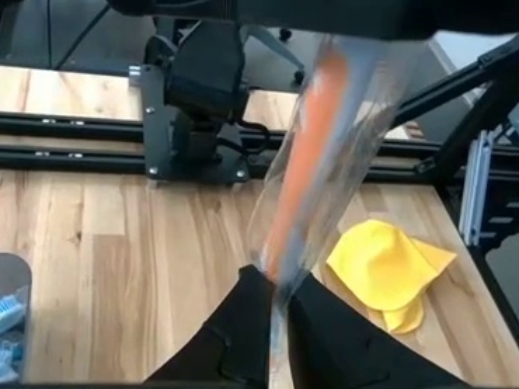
- the yellow cloth at (385, 264) aperture needed (inches): 4.4
- the yellow cloth at (385, 264) z-depth (inches): 20.6
